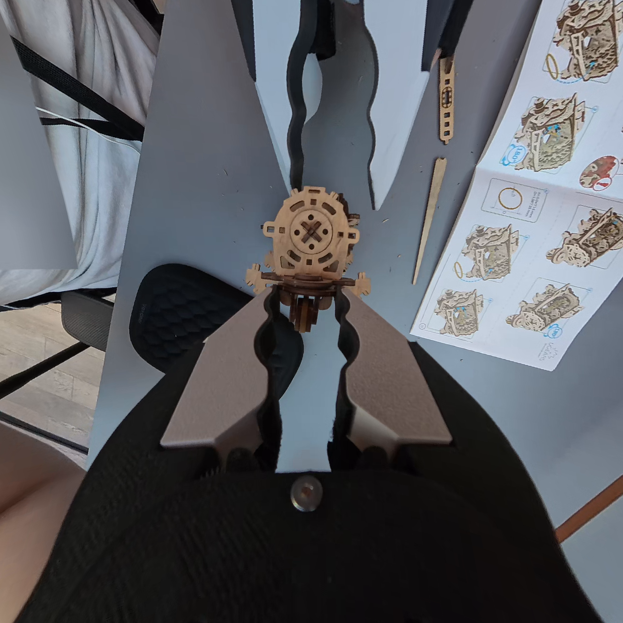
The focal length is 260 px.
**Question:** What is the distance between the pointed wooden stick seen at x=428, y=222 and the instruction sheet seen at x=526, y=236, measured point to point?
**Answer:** The actual distance between the pointed wooden stick seen at x=428, y=222 and the instruction sheet seen at x=526, y=236 is close to 0.078 metres.

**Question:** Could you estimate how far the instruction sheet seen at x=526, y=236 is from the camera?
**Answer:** The instruction sheet seen at x=526, y=236 lies at roughly 0.215 metres from the camera.

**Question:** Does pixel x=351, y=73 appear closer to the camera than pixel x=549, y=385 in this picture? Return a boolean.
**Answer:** True

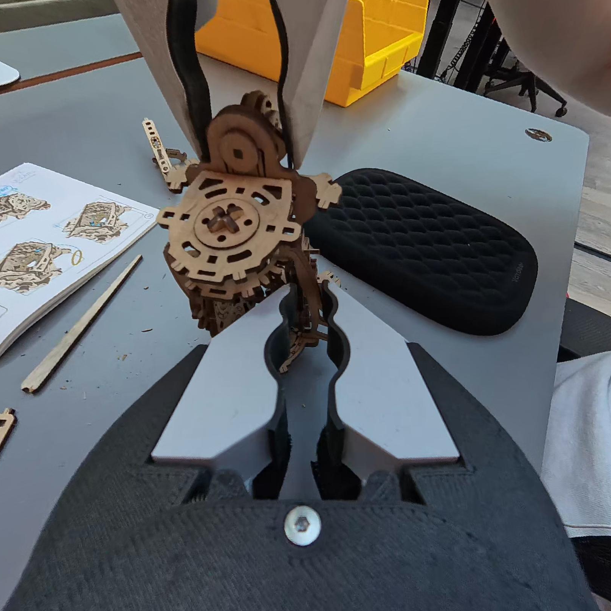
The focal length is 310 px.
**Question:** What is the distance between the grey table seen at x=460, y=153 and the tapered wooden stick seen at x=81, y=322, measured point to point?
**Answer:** The actual distance between the grey table seen at x=460, y=153 and the tapered wooden stick seen at x=81, y=322 is close to 0.412 metres.

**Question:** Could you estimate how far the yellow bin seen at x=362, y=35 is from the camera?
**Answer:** The yellow bin seen at x=362, y=35 lies at roughly 0.333 metres from the camera.

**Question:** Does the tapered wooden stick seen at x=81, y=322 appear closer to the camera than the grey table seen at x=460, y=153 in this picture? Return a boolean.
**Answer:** True

